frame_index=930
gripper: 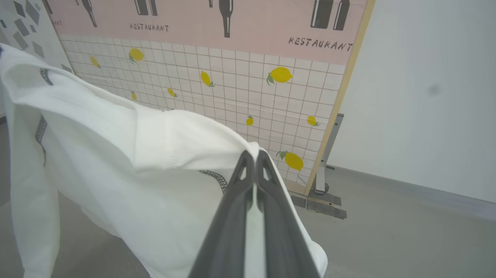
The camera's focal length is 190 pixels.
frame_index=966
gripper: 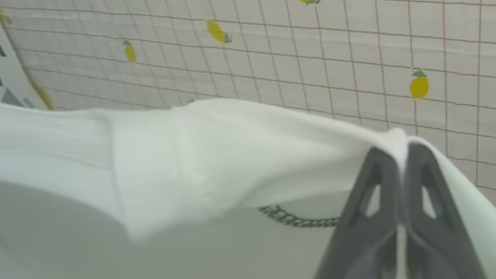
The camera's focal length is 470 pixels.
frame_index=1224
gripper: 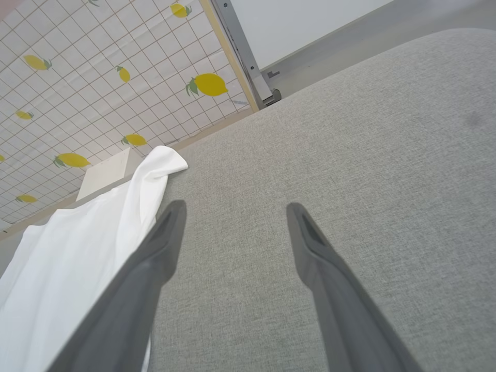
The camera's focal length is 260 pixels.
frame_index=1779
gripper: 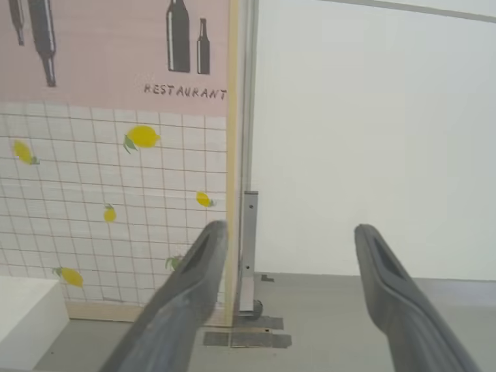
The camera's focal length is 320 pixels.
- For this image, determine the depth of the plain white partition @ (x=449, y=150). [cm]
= 83.4
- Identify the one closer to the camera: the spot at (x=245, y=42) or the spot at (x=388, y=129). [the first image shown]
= spot at (x=245, y=42)
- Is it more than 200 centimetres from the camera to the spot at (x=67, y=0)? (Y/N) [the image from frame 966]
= N
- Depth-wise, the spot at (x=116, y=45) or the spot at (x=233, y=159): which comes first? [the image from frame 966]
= spot at (x=233, y=159)
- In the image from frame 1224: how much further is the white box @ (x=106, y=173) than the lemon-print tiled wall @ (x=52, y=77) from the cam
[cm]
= 18.5
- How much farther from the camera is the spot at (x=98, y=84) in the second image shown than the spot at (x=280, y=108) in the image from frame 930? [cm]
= 43.7
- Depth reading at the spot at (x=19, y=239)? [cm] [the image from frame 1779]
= 84.2
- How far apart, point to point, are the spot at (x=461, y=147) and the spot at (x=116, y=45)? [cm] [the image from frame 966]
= 67.9
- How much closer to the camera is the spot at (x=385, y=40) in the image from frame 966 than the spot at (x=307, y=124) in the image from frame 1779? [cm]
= 21.9
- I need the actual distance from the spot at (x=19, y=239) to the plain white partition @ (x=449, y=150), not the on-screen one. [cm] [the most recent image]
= 114.5
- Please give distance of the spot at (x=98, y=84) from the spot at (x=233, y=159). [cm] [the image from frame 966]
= 99.4
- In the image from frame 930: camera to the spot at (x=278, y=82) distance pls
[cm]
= 61.3
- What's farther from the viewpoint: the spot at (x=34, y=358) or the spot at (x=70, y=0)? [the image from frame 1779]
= spot at (x=34, y=358)
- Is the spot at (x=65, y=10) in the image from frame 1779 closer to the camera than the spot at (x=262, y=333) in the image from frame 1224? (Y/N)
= N
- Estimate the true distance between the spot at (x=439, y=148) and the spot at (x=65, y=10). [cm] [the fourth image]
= 91.3
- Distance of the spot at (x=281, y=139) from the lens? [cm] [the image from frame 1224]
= 28.5
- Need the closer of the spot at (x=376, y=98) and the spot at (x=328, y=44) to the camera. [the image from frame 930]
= spot at (x=328, y=44)
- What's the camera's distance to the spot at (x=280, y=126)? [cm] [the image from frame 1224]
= 30.1
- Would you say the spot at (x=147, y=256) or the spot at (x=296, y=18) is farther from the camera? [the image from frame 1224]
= spot at (x=296, y=18)
